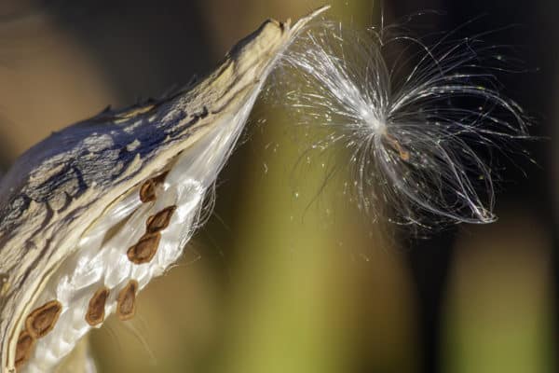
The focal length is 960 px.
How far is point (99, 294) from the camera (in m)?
0.147
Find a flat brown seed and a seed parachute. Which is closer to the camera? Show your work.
Flat brown seed: at (127, 301), depth ≈ 15.0 cm
Seed parachute: at (406, 117), depth ≈ 18.0 cm
Depths: 15.0 < 18.0
Answer: flat brown seed
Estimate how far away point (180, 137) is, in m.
0.137
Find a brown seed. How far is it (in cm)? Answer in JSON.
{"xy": [43, 319], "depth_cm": 14.1}
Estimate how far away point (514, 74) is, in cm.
20.7
